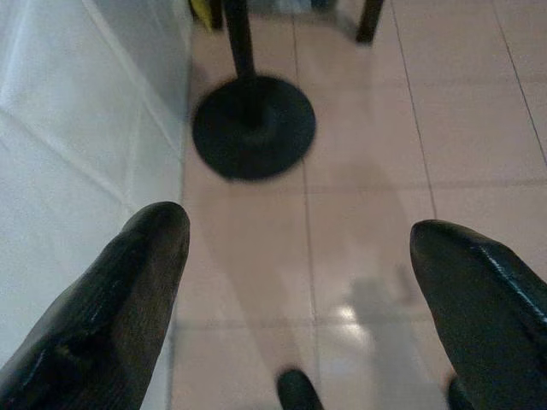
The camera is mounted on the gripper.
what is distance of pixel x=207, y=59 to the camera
88.0 centimeters
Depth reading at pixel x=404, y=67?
86.2 centimeters
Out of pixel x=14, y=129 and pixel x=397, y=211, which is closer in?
pixel x=14, y=129
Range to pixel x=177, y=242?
9.3 centimeters
